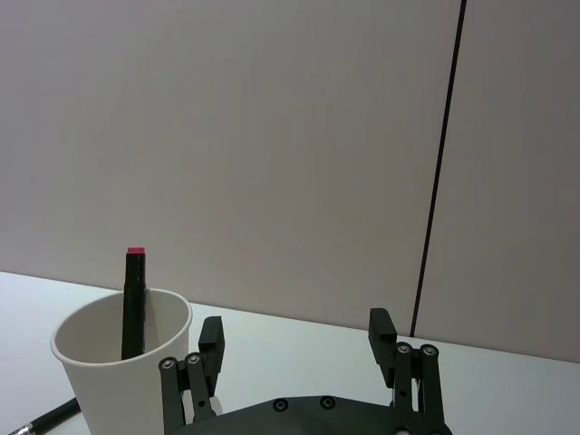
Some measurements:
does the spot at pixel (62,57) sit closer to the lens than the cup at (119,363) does Nope
